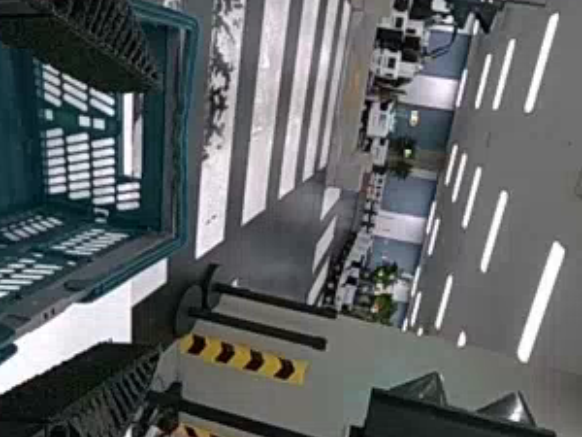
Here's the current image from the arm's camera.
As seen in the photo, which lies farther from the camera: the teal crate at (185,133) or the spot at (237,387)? the spot at (237,387)
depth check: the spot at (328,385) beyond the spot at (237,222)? no
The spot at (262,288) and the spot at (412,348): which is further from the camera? the spot at (262,288)
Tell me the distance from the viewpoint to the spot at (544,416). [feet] 7.5 ft
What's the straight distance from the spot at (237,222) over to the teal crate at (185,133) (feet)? 9.4 ft
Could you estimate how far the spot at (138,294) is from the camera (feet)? 6.8 ft
